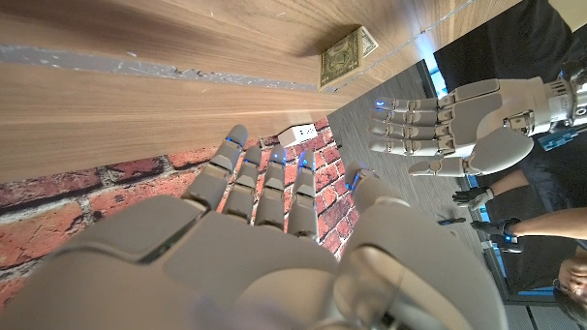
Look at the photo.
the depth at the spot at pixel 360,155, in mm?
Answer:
approx. 1826 mm
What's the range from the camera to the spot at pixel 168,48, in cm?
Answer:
approx. 19.1 cm
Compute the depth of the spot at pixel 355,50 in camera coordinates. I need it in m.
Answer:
approx. 0.262 m
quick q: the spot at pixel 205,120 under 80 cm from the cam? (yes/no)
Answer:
yes
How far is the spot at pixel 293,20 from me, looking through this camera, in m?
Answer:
approx. 0.224 m
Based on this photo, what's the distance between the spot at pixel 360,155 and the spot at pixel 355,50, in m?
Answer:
approx. 1.643 m
